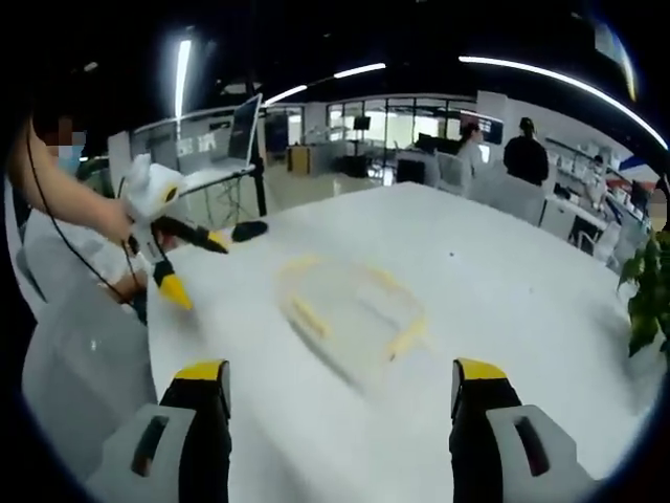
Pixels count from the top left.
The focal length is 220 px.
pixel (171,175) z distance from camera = 0.21 metres
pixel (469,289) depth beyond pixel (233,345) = 0.10 metres
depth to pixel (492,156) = 2.44 metres
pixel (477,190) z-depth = 1.39 metres
